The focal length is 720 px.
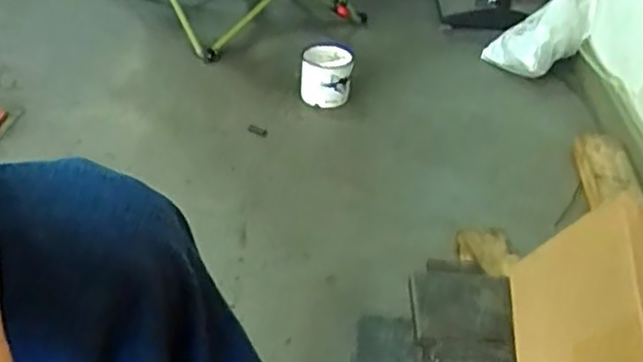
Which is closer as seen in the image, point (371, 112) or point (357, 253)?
point (357, 253)

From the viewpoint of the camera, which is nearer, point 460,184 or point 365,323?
point 365,323

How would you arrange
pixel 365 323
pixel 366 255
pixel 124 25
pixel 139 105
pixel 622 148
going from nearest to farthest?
pixel 365 323
pixel 366 255
pixel 622 148
pixel 139 105
pixel 124 25

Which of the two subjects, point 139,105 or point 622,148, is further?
point 139,105

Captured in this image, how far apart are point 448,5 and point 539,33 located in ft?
1.493

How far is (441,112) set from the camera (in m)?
1.559

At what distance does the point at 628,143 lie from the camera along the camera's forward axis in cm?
137.5

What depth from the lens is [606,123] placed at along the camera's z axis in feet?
4.960

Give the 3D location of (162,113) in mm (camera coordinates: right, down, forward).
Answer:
(-334, -141, 1492)

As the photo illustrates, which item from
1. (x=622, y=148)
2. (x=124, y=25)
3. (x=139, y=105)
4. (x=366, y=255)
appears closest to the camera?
(x=366, y=255)

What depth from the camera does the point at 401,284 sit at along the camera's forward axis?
1.070 metres

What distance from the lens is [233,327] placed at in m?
0.484

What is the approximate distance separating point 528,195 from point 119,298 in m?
1.295

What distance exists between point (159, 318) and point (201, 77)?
128.6 centimetres

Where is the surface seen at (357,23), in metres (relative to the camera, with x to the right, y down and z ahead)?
(0.090, -0.401, 1.813)

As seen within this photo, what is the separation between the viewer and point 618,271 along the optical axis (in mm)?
585

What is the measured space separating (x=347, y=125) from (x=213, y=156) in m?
0.283

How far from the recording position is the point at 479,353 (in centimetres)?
72.4

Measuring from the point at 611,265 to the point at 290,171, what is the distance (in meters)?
0.859

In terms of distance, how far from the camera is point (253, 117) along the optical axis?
1397 millimetres

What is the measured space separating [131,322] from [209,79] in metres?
1.290

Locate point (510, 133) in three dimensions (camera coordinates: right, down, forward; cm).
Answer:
(41.6, -10.5, 158.9)

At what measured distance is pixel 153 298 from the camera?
34.5 centimetres
